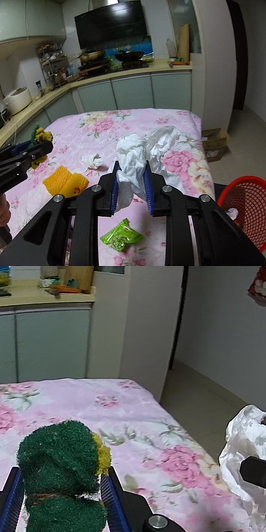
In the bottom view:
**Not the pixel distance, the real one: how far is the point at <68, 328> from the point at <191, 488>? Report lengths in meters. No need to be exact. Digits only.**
1.03

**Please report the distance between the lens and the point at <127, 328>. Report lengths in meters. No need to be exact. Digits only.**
1.04

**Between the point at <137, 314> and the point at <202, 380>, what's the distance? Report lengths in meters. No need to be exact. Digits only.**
1.58

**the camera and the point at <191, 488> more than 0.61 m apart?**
no

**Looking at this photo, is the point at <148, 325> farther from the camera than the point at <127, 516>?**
yes

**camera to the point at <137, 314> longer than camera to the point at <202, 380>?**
no

